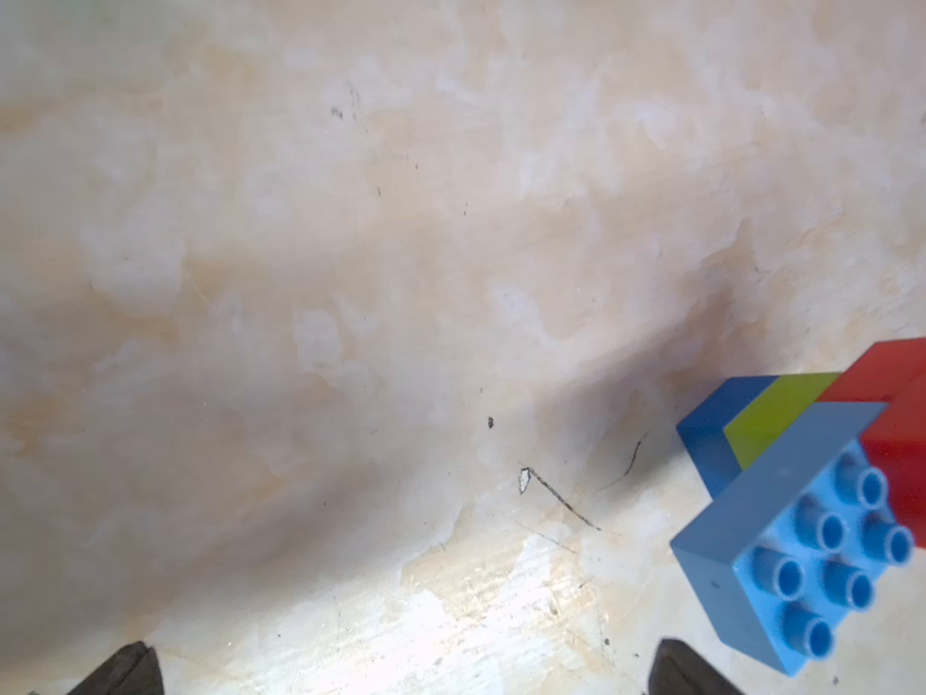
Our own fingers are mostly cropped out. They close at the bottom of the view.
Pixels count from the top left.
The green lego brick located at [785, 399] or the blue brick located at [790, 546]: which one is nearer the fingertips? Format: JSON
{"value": "blue brick"}
